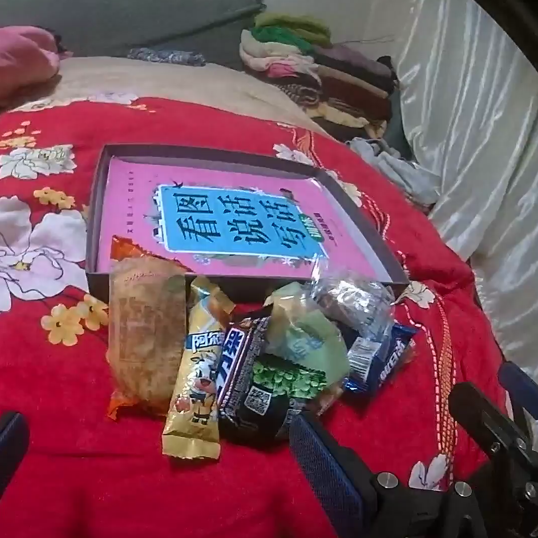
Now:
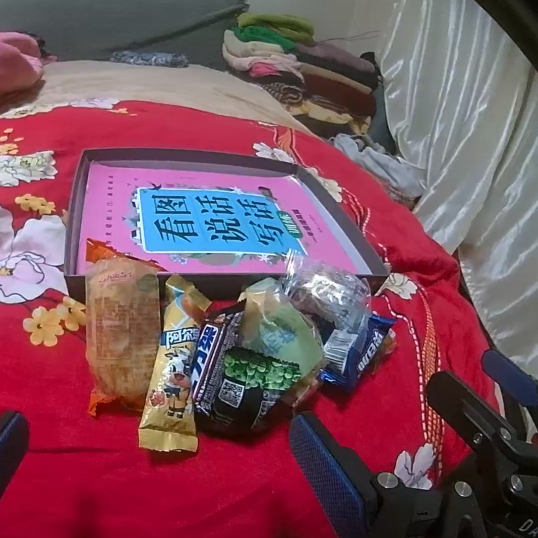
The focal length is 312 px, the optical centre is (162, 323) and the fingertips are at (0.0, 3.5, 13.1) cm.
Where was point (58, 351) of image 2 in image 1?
[77, 351]
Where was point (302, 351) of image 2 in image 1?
[329, 359]
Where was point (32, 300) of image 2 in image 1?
[51, 297]
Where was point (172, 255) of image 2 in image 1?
[195, 255]
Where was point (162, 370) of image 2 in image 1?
[188, 375]
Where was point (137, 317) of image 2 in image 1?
[164, 319]
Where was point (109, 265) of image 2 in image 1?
[134, 264]
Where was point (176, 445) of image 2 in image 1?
[200, 453]
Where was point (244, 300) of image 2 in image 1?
[270, 305]
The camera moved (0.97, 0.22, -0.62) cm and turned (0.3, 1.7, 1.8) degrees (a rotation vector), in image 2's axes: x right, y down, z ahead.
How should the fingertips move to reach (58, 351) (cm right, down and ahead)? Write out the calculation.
Match in image 1: (77, 351)
Lens distortion: too large to triangulate
Estimated depth ≈ 19.6 cm
Right of the camera ≈ -6.8 cm
Down from the camera ≈ 1.8 cm
Offset = (right, down, depth) − fingertips = (-6.8, 1.8, 19.6) − (0.0, 3.5, 13.1) = (-6.8, -1.7, 6.5) cm
Between the fingers? no
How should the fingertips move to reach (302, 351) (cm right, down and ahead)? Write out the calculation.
Match in image 1: (329, 359)
Lens distortion: too large to triangulate
Estimated depth ≈ 17.0 cm
Right of the camera ≈ 8.3 cm
Down from the camera ≈ 1.6 cm
Offset = (right, down, depth) − fingertips = (8.3, 1.6, 17.0) − (0.0, 3.5, 13.1) = (8.3, -1.9, 3.9) cm
Between the fingers? no
